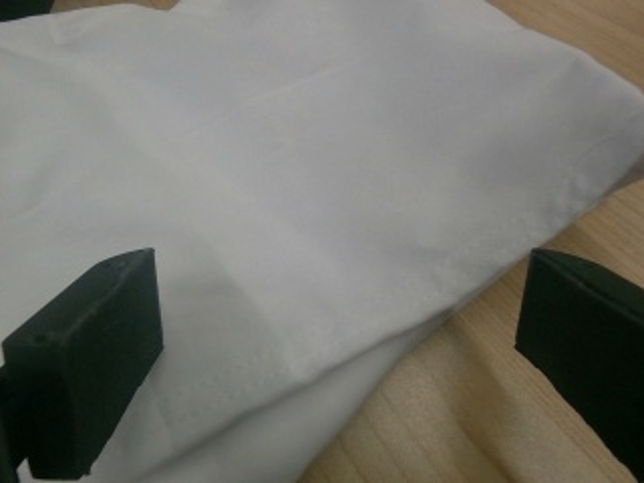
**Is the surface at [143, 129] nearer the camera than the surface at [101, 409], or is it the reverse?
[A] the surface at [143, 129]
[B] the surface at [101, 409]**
B

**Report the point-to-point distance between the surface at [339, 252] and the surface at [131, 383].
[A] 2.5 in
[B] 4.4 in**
A

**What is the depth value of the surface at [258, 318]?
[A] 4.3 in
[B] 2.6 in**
A

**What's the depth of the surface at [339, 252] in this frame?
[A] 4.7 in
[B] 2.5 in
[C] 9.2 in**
A

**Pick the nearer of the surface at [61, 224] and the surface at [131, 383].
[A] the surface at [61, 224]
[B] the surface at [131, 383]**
B

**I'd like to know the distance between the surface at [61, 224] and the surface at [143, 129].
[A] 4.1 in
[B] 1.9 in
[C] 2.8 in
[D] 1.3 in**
B

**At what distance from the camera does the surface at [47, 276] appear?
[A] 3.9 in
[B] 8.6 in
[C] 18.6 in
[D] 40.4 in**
A

